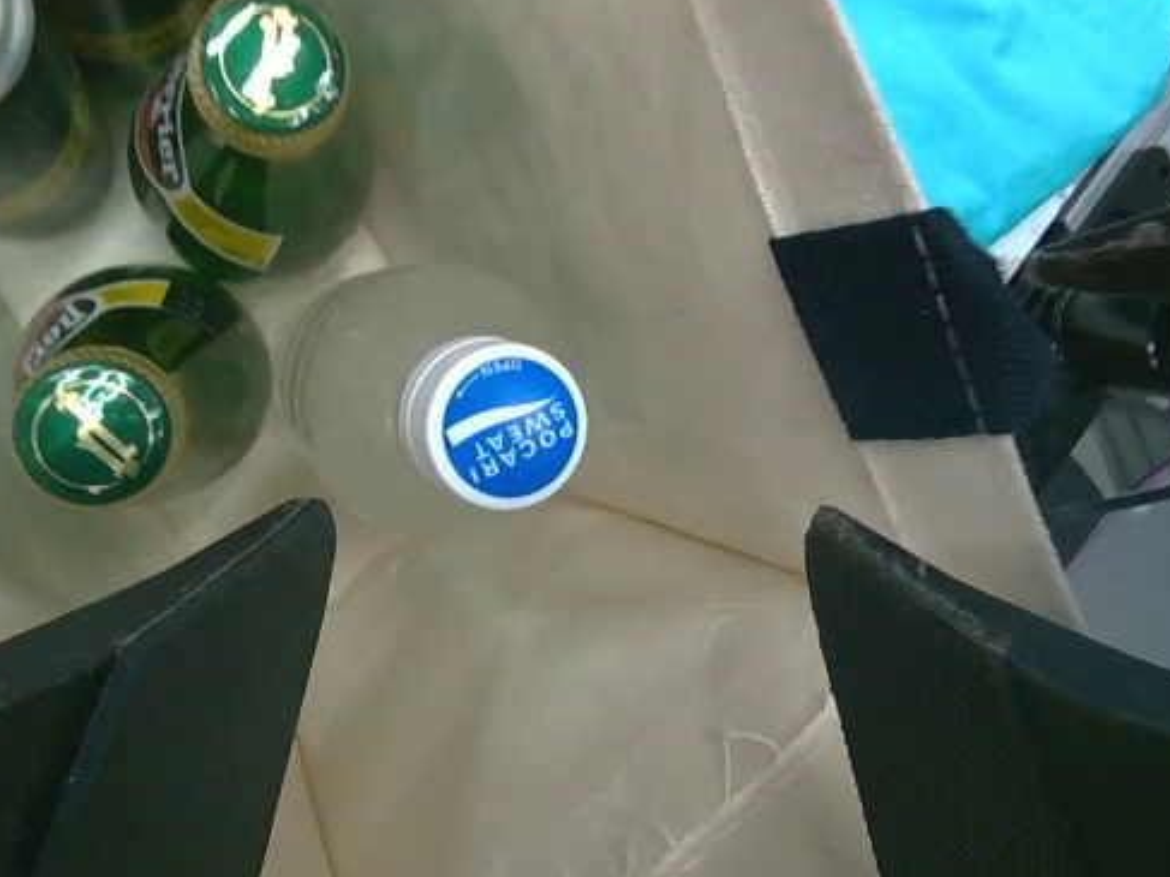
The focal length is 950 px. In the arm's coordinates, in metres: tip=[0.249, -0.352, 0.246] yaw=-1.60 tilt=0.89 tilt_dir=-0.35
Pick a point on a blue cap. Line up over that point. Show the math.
Blue cap: at (500, 424)
Spot straight below the gripper: (526, 506)
Error right in the image ~ -0.004 m
Error up in the image ~ 0.015 m
Image right, in the arm's axes = (cos(yaw), sin(yaw)) = (cos(-1.60), sin(-1.60)) = (-0.029, -1.000)
Image up, in the arm's axes = (-sin(yaw), cos(yaw)) = (1.000, -0.029)
Move = error right * image right + error up * image up = -0.004 * (-0.029, -1.000) + 0.015 * (1.000, -0.029) = (0.015, 0.004) m
Target = tip + move = (0.249, -0.352) + (0.015, 0.004) = (0.264, -0.348) m
Length of the move = sqrt(0.015**2 + 0.004**2) = 0.016 m
Lined up already (within 0.02 m)? 0.016 < 0.02, so yes
